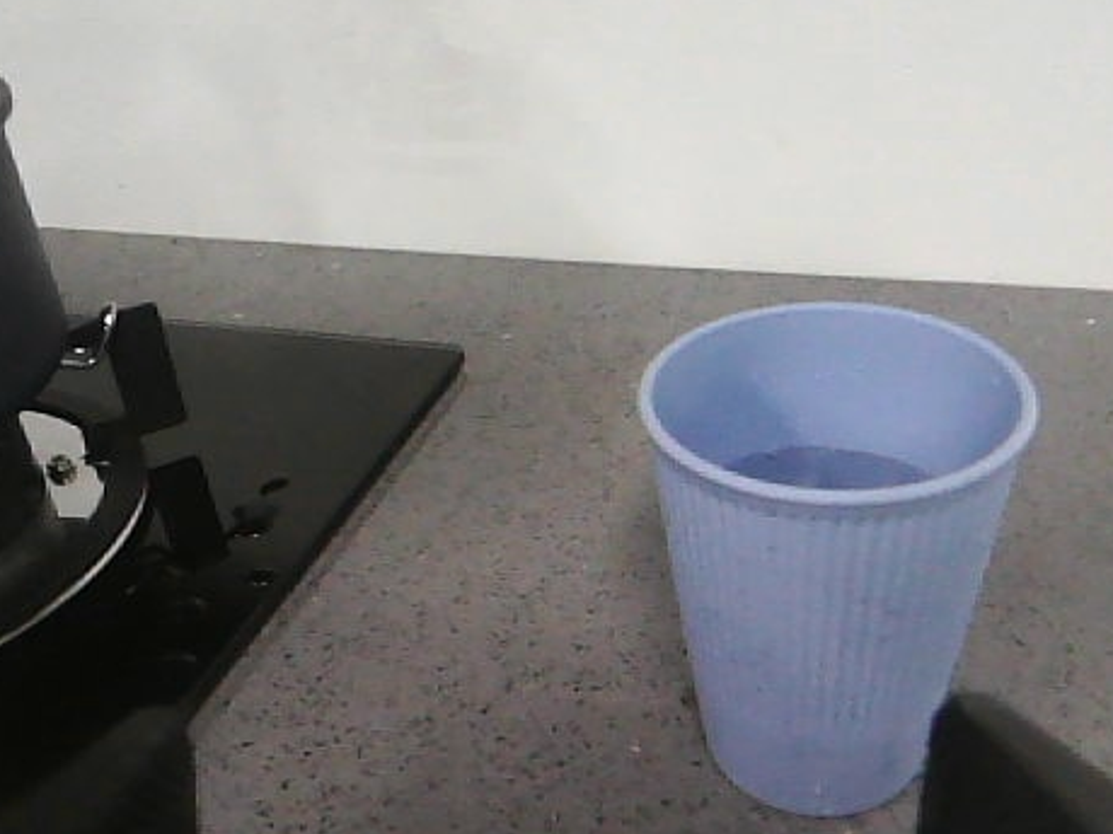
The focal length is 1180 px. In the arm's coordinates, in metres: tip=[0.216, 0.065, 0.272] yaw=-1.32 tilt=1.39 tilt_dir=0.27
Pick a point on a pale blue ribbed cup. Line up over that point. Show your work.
Pale blue ribbed cup: pixel (840, 441)
Where the gripper would land: below the picture
Offset right in the picture ~ 0.062 m
Offset up in the picture ~ 0.175 m
Picture right, in the arm's axes = (cos(yaw), sin(yaw)) = (cos(-1.32), sin(-1.32)) = (0.248, -0.969)
Picture up, in the arm's axes = (-sin(yaw), cos(yaw)) = (0.969, 0.248)
Move = offset right * picture right + offset up * picture up = 0.062 * (0.248, -0.969) + 0.175 * (0.969, 0.248) = (0.185, -0.017) m
Target = tip + move = (0.216, 0.065) + (0.185, -0.017) = (0.401, 0.048) m
Length of the move = sqrt(0.185**2 + (-0.017)**2) = 0.186 m
Lined up before moving (within 0.02 m)? 0.186 >= 0.02, so no
